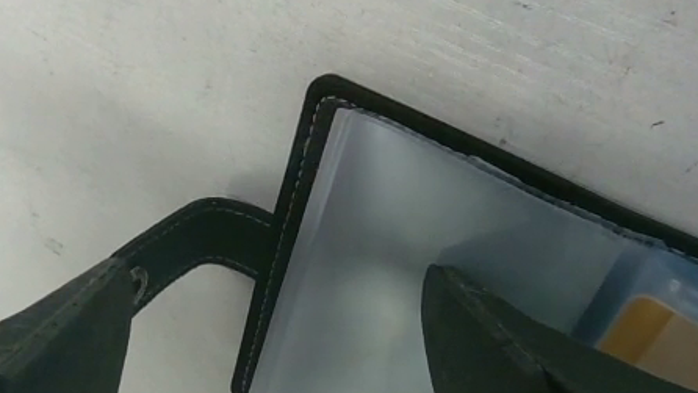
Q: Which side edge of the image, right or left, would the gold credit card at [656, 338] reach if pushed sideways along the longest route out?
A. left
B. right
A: A
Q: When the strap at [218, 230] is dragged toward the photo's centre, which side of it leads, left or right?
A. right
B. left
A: A
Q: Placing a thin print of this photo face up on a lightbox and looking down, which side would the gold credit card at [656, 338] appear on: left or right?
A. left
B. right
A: B
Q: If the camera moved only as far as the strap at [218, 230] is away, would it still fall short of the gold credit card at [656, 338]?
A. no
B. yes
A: A
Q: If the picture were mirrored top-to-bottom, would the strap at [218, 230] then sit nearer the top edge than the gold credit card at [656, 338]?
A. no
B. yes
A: A
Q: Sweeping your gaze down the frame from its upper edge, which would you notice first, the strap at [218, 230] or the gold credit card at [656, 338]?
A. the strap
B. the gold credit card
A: A
